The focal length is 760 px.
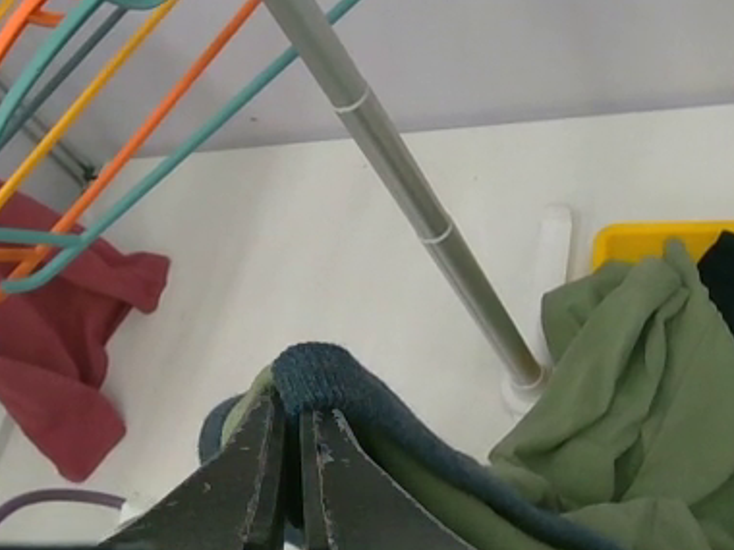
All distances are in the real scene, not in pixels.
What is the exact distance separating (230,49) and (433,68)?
0.233m

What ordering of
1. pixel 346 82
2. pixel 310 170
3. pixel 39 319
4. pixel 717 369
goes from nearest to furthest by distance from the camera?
pixel 346 82, pixel 717 369, pixel 39 319, pixel 310 170

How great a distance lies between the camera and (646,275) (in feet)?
1.864

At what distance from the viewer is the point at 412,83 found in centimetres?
84.0

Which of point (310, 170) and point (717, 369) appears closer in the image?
point (717, 369)

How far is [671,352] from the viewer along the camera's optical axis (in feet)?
1.805

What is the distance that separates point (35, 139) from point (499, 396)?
2.461ft

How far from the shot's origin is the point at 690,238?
0.632 metres

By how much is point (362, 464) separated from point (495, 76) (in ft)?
2.466

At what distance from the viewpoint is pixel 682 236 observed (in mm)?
633

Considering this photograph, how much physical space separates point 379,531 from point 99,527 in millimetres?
766

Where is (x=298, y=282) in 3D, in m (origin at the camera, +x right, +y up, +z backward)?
(-0.076, -0.009, -0.830)

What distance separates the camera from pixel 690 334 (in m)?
0.546

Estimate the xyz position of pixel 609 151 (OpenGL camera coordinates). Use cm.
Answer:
(24.0, 12.3, -77.1)

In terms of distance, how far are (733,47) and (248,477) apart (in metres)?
0.738

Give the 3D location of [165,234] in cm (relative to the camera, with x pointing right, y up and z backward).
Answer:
(-26.0, 5.2, -96.1)

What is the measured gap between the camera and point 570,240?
2.356ft

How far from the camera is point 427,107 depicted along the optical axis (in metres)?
0.864

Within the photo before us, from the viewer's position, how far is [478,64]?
79.3 cm

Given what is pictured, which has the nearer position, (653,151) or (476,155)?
(653,151)

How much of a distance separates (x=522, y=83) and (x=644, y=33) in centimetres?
13.0

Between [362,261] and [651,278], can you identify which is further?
[362,261]

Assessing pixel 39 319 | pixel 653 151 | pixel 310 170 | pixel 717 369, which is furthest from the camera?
pixel 310 170
